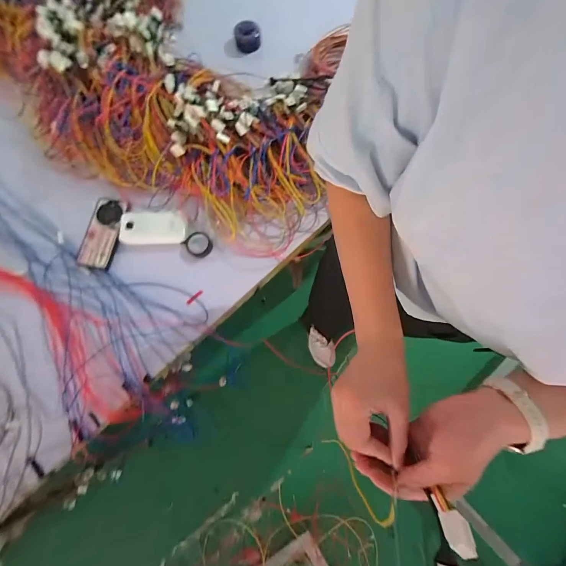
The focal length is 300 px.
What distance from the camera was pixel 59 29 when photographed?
59.2 cm

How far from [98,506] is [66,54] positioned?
1.870m

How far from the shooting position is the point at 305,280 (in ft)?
4.473

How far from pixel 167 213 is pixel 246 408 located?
921 mm

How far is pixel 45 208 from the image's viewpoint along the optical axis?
68.3 cm

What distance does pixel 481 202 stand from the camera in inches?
8.05

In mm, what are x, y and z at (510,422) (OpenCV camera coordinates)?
(203, 125, 269)

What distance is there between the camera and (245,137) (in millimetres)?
643

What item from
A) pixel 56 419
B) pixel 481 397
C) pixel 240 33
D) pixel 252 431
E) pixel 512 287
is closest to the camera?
pixel 512 287

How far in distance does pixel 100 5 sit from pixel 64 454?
93.2cm

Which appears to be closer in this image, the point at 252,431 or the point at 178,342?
the point at 178,342

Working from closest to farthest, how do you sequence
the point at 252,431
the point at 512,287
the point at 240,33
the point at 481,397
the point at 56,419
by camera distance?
the point at 512,287, the point at 481,397, the point at 56,419, the point at 240,33, the point at 252,431

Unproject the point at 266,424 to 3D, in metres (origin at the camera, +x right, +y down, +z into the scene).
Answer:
(-0.069, 0.599, 1.274)

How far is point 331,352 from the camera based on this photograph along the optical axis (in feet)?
4.042

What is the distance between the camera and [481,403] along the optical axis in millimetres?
295

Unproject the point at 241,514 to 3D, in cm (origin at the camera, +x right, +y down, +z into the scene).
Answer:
(-16.1, 88.6, 115.7)

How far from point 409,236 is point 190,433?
122.7 centimetres

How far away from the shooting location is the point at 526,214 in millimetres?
194

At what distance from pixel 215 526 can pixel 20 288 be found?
3.556 feet

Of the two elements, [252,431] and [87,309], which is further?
[252,431]

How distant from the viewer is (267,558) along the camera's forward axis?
3.542 feet

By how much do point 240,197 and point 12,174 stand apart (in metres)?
0.540

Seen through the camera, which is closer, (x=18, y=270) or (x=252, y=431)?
(x=18, y=270)
